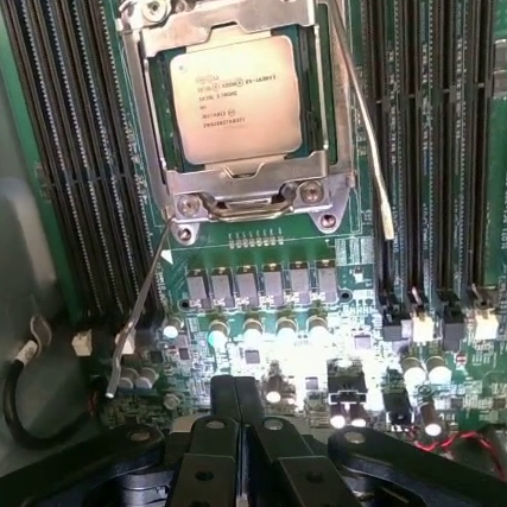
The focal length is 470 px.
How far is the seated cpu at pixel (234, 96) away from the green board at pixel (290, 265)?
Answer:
Just about 67 mm.
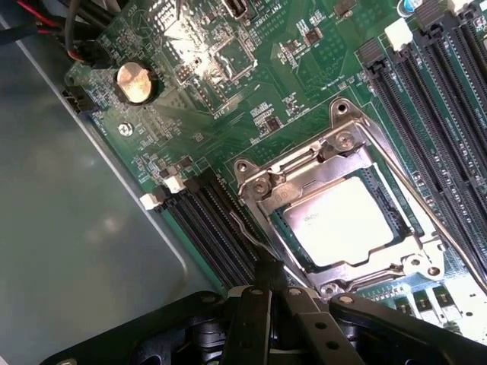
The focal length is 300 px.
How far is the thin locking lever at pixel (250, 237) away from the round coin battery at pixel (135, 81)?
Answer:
Just about 102 mm.
